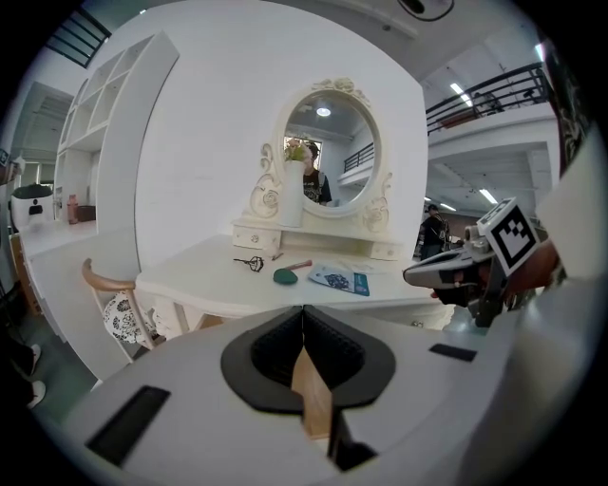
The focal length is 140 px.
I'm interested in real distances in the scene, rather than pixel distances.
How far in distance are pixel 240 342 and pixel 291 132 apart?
0.708 meters

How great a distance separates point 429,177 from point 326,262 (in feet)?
15.728

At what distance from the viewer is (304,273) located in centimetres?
35.7

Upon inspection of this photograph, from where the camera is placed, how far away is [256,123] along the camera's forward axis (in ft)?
1.651

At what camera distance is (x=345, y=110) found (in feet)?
1.788

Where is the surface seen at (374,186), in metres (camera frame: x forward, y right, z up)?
(0.621, 0.347, 0.252)

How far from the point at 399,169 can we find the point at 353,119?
352mm

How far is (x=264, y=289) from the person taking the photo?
10.43 inches

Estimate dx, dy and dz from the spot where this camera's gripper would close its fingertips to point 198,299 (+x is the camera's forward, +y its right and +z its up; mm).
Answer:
(89, -183, -49)

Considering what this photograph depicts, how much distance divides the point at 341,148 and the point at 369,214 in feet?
1.130

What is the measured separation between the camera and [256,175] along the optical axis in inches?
21.84

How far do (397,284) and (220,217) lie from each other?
70.4 cm

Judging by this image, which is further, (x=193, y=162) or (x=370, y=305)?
(x=193, y=162)

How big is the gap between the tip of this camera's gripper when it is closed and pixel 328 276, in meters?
0.246

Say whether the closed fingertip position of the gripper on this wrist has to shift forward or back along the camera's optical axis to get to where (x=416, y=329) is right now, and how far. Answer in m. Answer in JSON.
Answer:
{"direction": "back", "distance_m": 0.050}

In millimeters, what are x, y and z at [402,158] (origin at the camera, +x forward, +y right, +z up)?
(623, 543, 441)

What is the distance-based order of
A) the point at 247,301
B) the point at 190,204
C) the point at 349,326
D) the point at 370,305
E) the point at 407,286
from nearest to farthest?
the point at 349,326, the point at 247,301, the point at 370,305, the point at 407,286, the point at 190,204

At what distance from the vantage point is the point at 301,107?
51.5 centimetres

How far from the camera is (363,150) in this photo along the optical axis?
1.986 feet

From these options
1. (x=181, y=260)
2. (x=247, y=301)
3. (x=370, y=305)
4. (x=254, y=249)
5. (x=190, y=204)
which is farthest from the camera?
(x=190, y=204)

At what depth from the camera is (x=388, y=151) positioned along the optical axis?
0.593 m

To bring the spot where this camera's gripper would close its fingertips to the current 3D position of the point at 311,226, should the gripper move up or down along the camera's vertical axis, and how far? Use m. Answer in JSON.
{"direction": "up", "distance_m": 0.109}

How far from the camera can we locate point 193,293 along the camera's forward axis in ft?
0.677

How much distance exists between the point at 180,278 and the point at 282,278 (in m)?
0.215

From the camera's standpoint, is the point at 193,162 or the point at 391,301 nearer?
the point at 391,301

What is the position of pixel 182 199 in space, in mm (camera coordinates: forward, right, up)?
(543, -558, 183)

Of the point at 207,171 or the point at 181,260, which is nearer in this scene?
the point at 181,260
